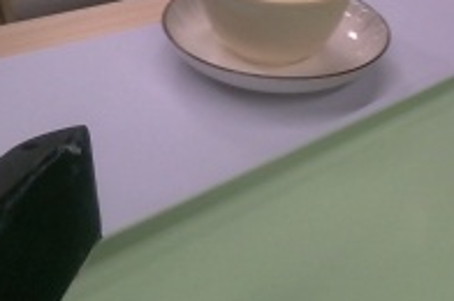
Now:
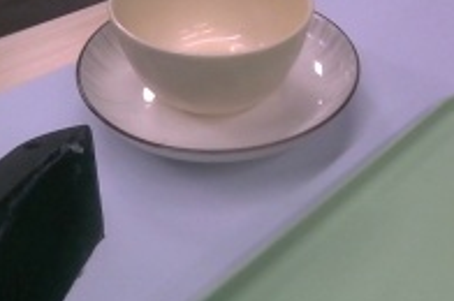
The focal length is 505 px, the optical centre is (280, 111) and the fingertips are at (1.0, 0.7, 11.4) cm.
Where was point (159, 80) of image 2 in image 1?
[229, 24]
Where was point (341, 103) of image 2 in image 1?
[372, 57]
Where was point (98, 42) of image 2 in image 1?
[180, 3]
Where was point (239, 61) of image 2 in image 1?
[294, 9]
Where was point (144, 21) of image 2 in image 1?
out of view
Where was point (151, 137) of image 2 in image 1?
[219, 63]
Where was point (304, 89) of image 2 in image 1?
[341, 52]
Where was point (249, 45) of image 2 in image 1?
[302, 1]
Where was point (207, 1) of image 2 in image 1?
out of view
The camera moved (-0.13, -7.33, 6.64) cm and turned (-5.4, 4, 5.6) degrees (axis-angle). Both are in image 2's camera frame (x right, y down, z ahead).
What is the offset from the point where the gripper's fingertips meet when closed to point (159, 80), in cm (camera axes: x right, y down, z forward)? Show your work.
Match in image 1: (229, 24)
Lens distortion: small
Corrected for the turn = (229, 24) rotated by (5.4, -4, -5.6) degrees = (181, -20)
Shift in y = -20 − 80 = -100 px
Pixels from centre = -20 − 111 = -131 px
Depth = (focal length × move down − pixels from centre × move ahead) / shift = (505 × (-7.33) − (-131) × 6.64) / (-100) = (-3701.65 − (-869.84)) / (-100) = -2831.81 / (-100) = 28.3 cm
Right of the camera = (x − centre x) × depth / focal length = (159 − 280) × 28.3 / 505 = -6.8 cm
Down from the camera = (y − centre y) × depth / focal length = (80 − 111) × 28.3 / 505 = -1.7 cm
From the fingertips = (right, down, depth) − fingertips = (-6.8, -1.7, 28.3) − (1.0, 0.7, 11.4) = (-7.8, -2.4, 16.9) cm
Between the fingers? no
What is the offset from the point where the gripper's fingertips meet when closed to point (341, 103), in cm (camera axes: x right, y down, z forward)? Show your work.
Match in image 1: (372, 57)
Lens distortion: small
Corrected for the turn = (372, 57) rotated by (5.4, -4, -5.6) degrees = (329, 2)
Shift in y = 2 − 103 = -101 px
Pixels from centre = 2 − 111 = -109 px
Depth = (focal length × move down − pixels from centre × move ahead) / shift = (505 × (-7.33) − (-109) × 6.64) / (-101) = (-3701.65 − (-723.76)) / (-101) = -2977.89 / (-101) = 29.5 cm
Right of the camera = (x − centre x) × depth / focal length = (341 − 280) × 29.5 / 505 = 3.6 cm
Down from the camera = (y − centre y) × depth / focal length = (103 − 111) × 29.5 / 505 = -0.5 cm
From the fingertips = (right, down, depth) − fingertips = (3.6, -0.5, 29.5) − (1.0, 0.7, 11.4) = (2.6, -1.2, 18.1) cm
Between the fingers? no
